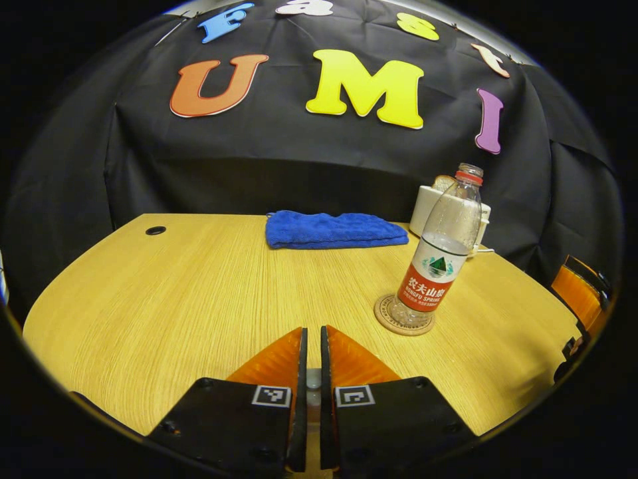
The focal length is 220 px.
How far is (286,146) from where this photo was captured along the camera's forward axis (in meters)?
0.498

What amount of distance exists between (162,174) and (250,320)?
57.5 centimetres

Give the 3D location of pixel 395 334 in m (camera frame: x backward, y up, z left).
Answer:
(-0.215, -0.127, -0.091)

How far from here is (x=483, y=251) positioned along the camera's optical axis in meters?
0.513

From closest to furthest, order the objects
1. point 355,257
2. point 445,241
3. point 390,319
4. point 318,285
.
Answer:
1. point 445,241
2. point 390,319
3. point 318,285
4. point 355,257

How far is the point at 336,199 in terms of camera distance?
22.41 inches

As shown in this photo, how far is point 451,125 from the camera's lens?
48.1 centimetres

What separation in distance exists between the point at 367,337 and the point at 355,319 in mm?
34

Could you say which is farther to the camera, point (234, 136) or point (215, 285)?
point (234, 136)

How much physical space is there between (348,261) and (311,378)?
0.310 meters

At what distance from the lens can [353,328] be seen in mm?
226

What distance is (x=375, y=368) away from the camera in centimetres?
9.0

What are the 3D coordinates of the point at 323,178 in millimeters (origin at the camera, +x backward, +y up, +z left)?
(-540, 182, -14)

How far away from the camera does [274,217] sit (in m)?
0.495

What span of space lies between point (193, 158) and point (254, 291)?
0.471 meters

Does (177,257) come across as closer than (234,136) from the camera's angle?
Yes

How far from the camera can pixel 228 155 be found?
1.604 ft

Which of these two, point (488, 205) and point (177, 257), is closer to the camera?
point (177, 257)

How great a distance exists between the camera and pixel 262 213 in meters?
0.571

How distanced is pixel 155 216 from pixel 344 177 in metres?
0.583

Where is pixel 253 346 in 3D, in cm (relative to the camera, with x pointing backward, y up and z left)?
(-18.3, -12.2, 6.6)

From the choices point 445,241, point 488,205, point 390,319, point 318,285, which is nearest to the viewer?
point 445,241

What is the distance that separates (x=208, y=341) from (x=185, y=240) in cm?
30.1
